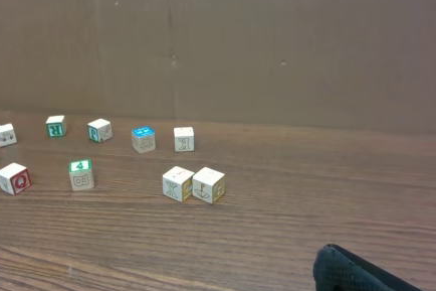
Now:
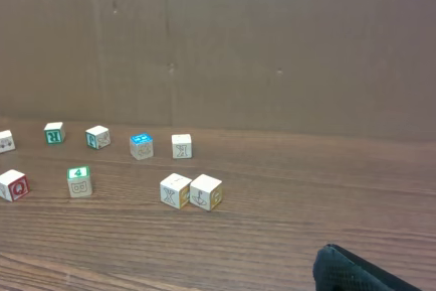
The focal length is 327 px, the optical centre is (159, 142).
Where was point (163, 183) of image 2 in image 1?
[165, 176]
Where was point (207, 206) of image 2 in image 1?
[210, 199]
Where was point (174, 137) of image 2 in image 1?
[176, 130]
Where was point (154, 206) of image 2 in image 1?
[156, 199]
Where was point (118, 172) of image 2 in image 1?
[120, 165]
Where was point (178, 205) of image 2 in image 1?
[180, 198]
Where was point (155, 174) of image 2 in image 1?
[157, 167]
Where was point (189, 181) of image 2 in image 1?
[191, 174]
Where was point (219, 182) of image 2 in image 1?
[222, 175]
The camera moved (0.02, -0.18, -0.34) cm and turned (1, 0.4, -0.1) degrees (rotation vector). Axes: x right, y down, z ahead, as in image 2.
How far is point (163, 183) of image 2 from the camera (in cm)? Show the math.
Match in image 1: (165, 176)
Lens distortion: small
With the camera's turn undone = (165, 176) rotated by (-1, -0.4, 0.1) degrees = (163, 182)
Parallax in y = 182 - 183 = -1 px, too small to triangulate
Depth ≈ 41.1 cm
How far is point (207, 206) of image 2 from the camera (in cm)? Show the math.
Match in image 1: (210, 199)
Lens distortion: small
With the camera's turn undone = (210, 199) rotated by (-1, -0.4, 0.1) degrees = (208, 205)
Parallax in x = 208 - 207 = 1 px, too small to triangulate
Depth ≈ 40.3 cm
